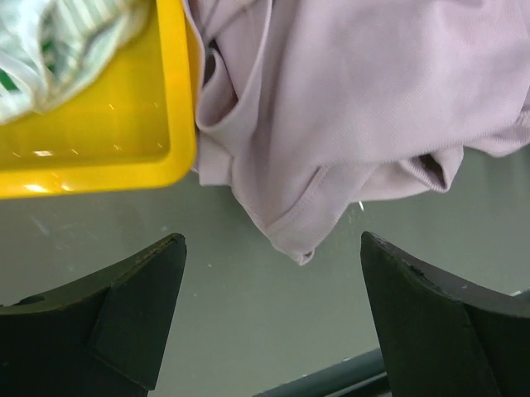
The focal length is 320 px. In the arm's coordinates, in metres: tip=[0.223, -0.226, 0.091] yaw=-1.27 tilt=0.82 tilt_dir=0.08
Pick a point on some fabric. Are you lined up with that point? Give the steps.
Fabric: at (335, 103)
Spot straight below the gripper: (246, 218)
Offset right in the image ~ 0.039 m
Offset up in the image ~ 0.068 m
Image right, in the arm's axes = (cos(yaw), sin(yaw)) = (cos(-1.27), sin(-1.27)) = (0.296, -0.955)
Image up, in the arm's axes = (-sin(yaw), cos(yaw)) = (0.955, 0.296)
Move = offset right * image right + offset up * image up = 0.039 * (0.296, -0.955) + 0.068 * (0.955, 0.296) = (0.076, -0.017) m
Goal = tip + move = (0.223, -0.226) + (0.076, -0.017) = (0.299, -0.243) m
Distance to move = sqrt(0.076**2 + (-0.017)**2) = 0.078 m
Lined up (within 0.02 m)? 0.078 >= 0.02, so no
